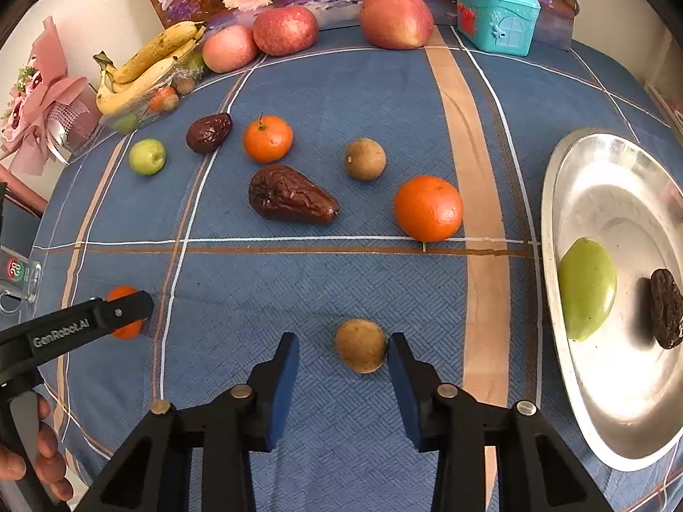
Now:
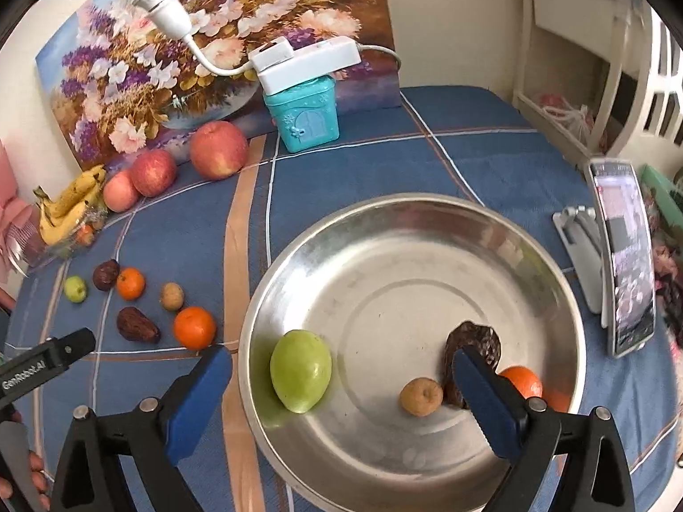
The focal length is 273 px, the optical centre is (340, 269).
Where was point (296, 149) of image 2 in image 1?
[489, 49]
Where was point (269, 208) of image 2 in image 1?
[494, 93]
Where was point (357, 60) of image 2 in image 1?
out of view
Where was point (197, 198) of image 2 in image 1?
[369, 60]
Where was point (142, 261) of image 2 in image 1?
[281, 117]
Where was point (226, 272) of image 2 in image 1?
[454, 146]
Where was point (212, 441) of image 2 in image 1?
hidden
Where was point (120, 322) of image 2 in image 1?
[263, 187]
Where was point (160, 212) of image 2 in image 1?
[303, 68]
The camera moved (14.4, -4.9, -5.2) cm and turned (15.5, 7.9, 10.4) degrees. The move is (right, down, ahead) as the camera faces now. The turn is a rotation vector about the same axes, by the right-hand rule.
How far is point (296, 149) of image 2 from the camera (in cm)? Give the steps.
Match in image 1: (489, 49)
Lens distortion: too large to triangulate
Depth ≈ 31.5 cm
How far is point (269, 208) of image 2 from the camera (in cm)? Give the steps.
Match in image 1: (494, 93)
Lens distortion: too large to triangulate
Depth ≈ 26.0 cm
